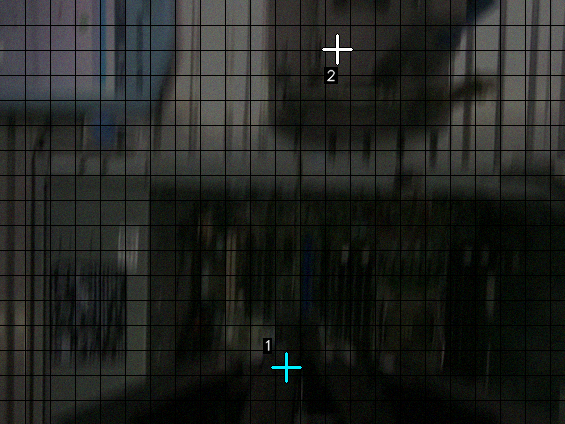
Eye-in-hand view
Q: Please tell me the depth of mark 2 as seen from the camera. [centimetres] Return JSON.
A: {"result_cm": 38.9}
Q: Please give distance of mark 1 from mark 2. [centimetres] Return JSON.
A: {"result_cm": 37.7}
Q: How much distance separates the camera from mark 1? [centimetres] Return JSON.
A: {"result_cm": 9.6}
